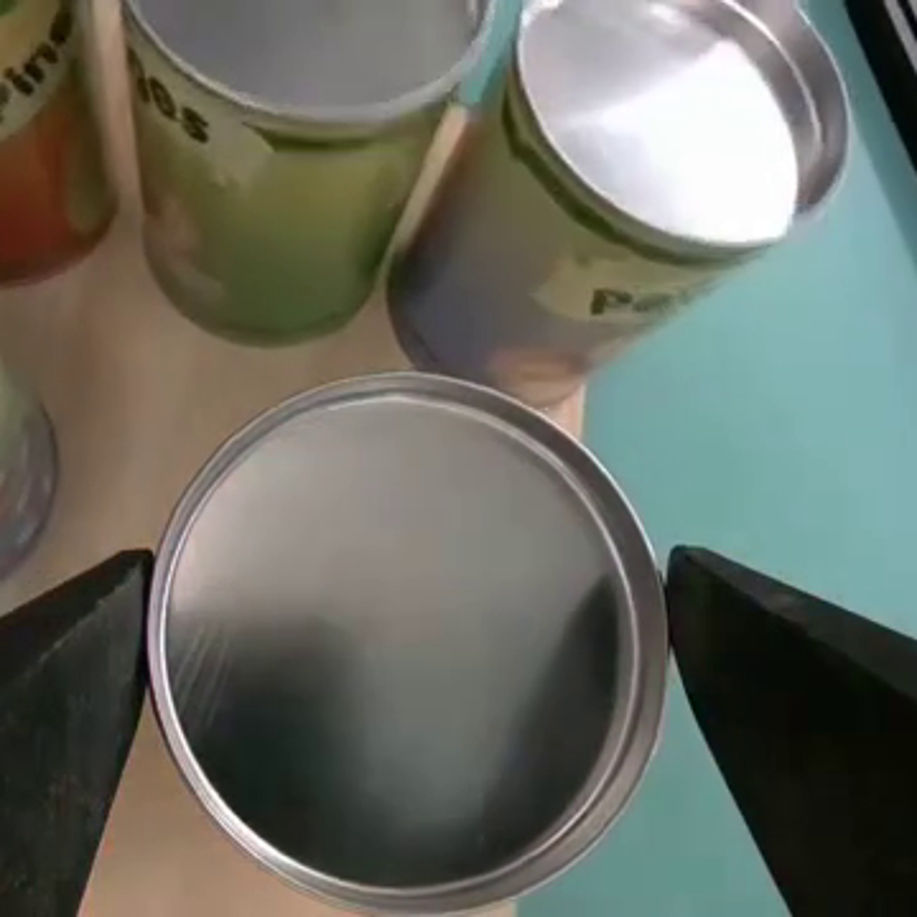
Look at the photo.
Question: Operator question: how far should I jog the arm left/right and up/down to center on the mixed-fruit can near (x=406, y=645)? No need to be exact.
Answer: Left: 4 millimeters; down: 6 millimeters

